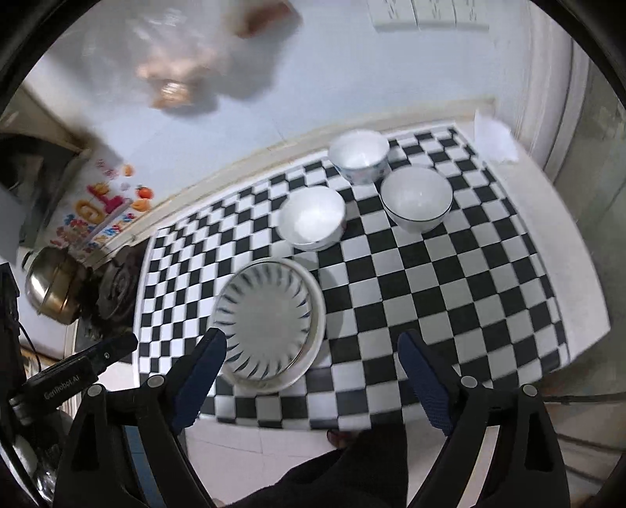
Query: depth check: the point at column 339, row 299 vs the point at column 306, row 165, which is farther
Result: the point at column 306, row 165
Query: i need the depth for the point at column 116, row 291
Result: 58 cm
Query: Please tell me the depth of the point at column 321, row 375 as seen from the camera.
Result: 31 cm
